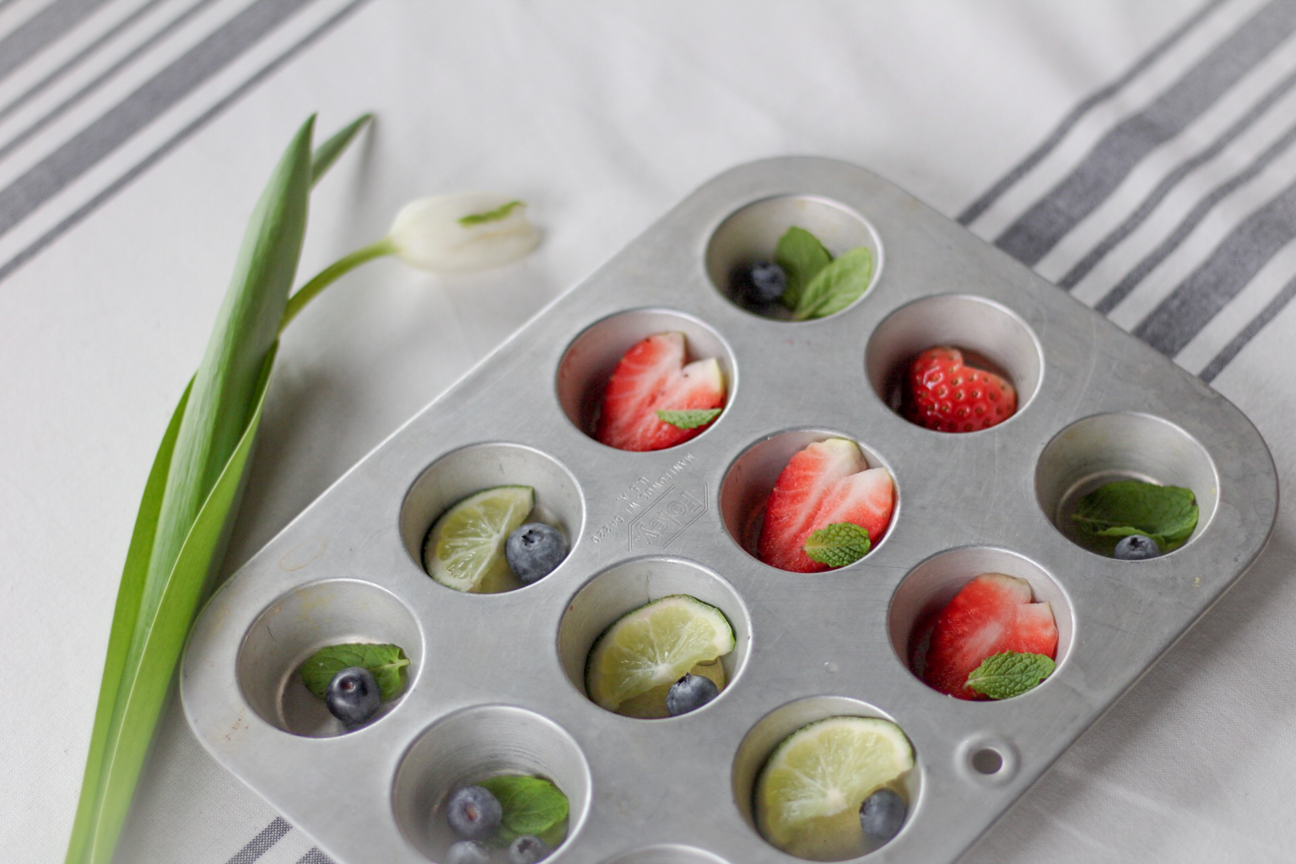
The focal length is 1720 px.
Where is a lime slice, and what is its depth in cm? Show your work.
Location: (655, 648)
Opposite edges: (584, 683), (723, 614)
Apparent span = sqrt((723 - 584)**2 + (683 - 614)**2) = 155 px
Real span ~ 4.0 cm
Depth = focal length * real span / apparent span = 1720 * 4.0 / 155 = 44.4 cm
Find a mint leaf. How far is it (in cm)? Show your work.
Location: (1137, 513)
Opposite edges: (1072, 513), (1197, 513)
Apparent span = 1197 - 1072 = 125 px
Real span ~ 3.3 cm
Depth = focal length * real span / apparent span = 1720 * 3.3 / 125 = 45.4 cm
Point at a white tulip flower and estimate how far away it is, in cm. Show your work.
Location: (462, 232)
Opposite edges: (388, 236), (535, 228)
Apparent span = sqrt((535 - 388)**2 + (236 - 228)**2) = 147 px
Real span ~ 4.6 cm
Depth = focal length * real span / apparent span = 1720 * 4.6 / 147 = 53.8 cm
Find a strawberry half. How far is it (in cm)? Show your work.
Location: (823, 501)
Opposite edges: (759, 551), (884, 468)
Apparent span = sqrt((884 - 759)**2 + (551 - 468)**2) = 150 px
Real span ~ 4.0 cm
Depth = focal length * real span / apparent span = 1720 * 4.0 / 150 = 45.9 cm
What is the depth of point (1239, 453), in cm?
45.0
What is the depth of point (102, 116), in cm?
58.2
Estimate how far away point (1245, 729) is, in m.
0.440
